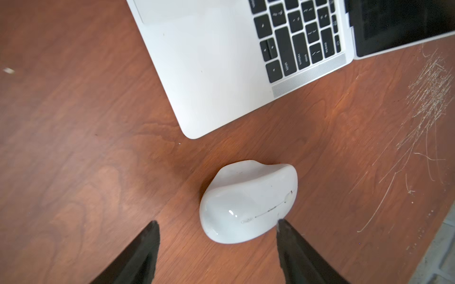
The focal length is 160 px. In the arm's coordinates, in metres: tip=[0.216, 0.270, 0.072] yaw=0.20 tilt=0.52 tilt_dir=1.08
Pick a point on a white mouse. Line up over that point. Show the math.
White mouse: pixel (248, 197)
Where the gripper would land: (203, 197)
Gap right in the image ≈ 0.038 m
Gap up in the image ≈ 0.000 m
Image right, in the arm's axes = (cos(yaw), sin(yaw)) = (cos(0.20), sin(0.20)) = (0.980, 0.199)
Image up, in the arm's axes = (-sin(yaw), cos(yaw)) = (-0.199, 0.980)
Move = gap right × image right + gap up × image up = 0.038 × (0.980, 0.199) + 0.000 × (-0.199, 0.980) = (0.037, 0.008) m
Target = tip + move = (0.216, 0.270) + (0.037, 0.008) = (0.253, 0.278) m
Distance to move = √(0.037² + 0.008²) = 0.038 m
Lined up before the move (within 0.02 m)? 0.038 ≥ 0.02, so no
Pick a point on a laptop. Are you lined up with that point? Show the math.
Laptop: pixel (234, 52)
Where the gripper would land: (203, 197)
Gap right in the image ≈ 0.029 m
Gap up in the image ≈ 0.120 m
Image right, in the arm's axes = (cos(yaw), sin(yaw)) = (cos(0.20), sin(0.20)) = (0.980, 0.199)
Image up, in the arm's axes = (-sin(yaw), cos(yaw)) = (-0.199, 0.980)
Move = gap right × image right + gap up × image up = 0.029 × (0.980, 0.199) + 0.120 × (-0.199, 0.980) = (0.005, 0.123) m
Target = tip + move = (0.216, 0.270) + (0.005, 0.123) = (0.221, 0.393) m
Distance to move = √(0.005² + 0.123²) = 0.123 m
Lined up (within 0.02 m)? 0.123 ≥ 0.02, so no
